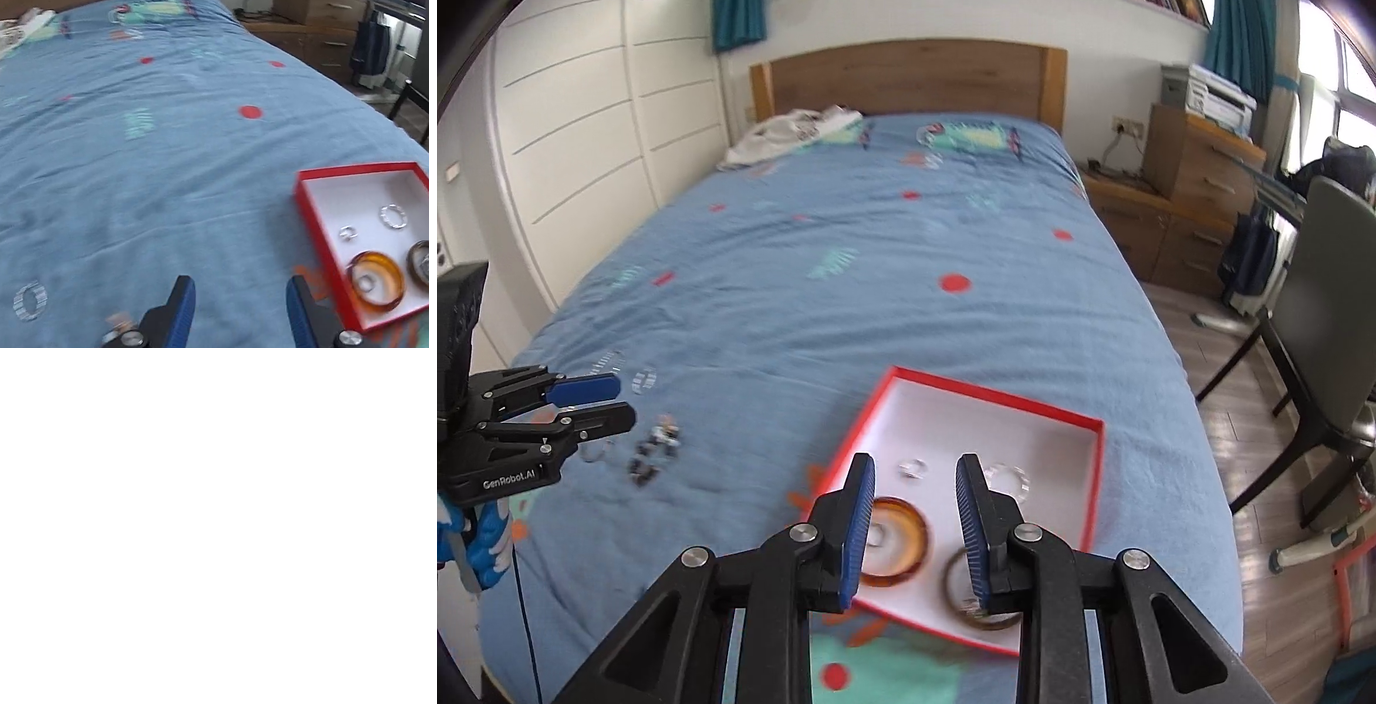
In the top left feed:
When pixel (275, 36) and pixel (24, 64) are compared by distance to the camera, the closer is pixel (24, 64).
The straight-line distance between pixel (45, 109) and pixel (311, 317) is 650 mm.
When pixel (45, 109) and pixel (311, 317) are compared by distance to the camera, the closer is pixel (311, 317).
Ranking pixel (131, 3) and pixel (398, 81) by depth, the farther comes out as pixel (398, 81).
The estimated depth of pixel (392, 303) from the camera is 245 mm.
